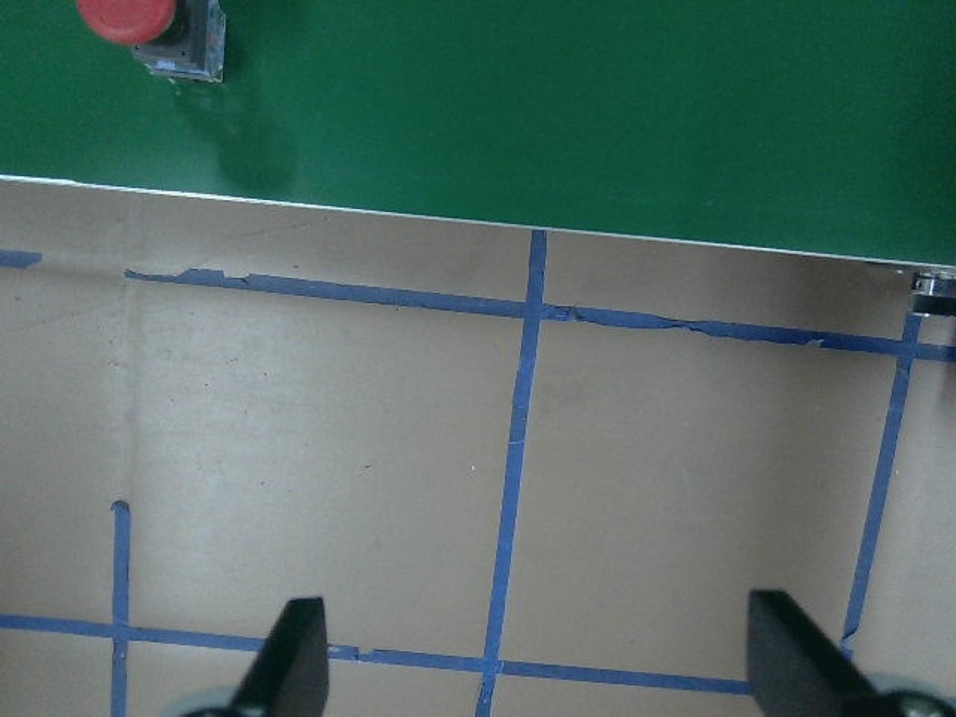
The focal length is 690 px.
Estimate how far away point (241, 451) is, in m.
0.442
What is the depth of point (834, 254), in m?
0.354
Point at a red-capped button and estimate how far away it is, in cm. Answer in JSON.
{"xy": [121, 21], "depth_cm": 27.0}
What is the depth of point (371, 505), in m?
0.448
